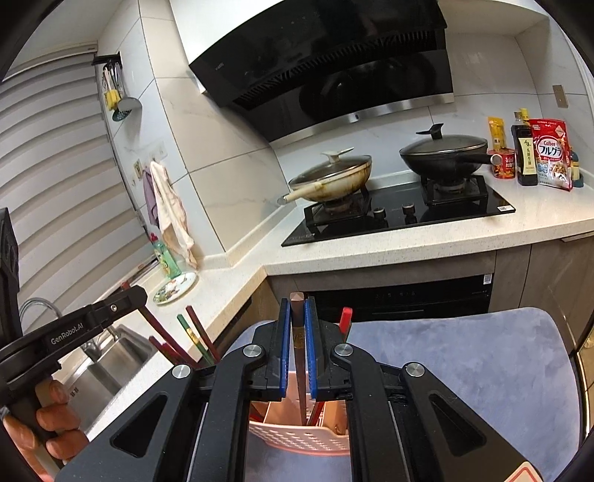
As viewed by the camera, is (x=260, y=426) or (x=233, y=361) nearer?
(x=233, y=361)

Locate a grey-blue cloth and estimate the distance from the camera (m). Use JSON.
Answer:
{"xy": [464, 363], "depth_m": 0.255}

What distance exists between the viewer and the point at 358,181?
719 millimetres

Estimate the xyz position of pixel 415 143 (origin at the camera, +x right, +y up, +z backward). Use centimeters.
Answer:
(39.2, 35.4, -64.1)

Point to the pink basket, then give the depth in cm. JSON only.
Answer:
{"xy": [297, 439], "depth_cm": 18.8}

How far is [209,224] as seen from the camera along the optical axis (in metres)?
0.728

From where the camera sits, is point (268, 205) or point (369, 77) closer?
point (369, 77)

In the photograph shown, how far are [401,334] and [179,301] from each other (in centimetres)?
66.0

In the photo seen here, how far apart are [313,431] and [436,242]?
474 millimetres

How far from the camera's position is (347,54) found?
568 millimetres

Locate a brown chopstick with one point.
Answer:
(298, 345)

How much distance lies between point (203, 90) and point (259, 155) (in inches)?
16.34

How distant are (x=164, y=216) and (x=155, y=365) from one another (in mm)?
523

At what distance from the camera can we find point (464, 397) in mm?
208

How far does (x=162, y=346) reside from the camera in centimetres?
19.1

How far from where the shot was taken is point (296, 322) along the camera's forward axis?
115 millimetres

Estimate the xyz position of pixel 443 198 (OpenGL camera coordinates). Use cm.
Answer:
(46.3, 16.4, -62.0)

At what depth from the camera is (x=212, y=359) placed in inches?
9.43

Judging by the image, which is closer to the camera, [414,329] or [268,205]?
[414,329]

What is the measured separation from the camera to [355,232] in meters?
0.665
